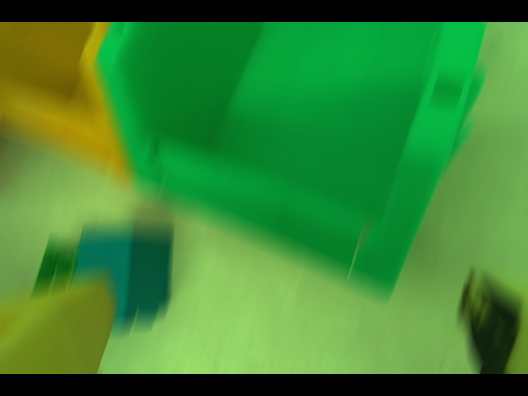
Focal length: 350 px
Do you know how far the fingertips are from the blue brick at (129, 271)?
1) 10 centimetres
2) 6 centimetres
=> 1)
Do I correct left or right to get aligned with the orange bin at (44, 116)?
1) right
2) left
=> 2)
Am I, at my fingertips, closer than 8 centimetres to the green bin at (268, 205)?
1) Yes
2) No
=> 1)
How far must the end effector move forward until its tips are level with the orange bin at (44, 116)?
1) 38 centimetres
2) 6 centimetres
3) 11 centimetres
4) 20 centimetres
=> 3)
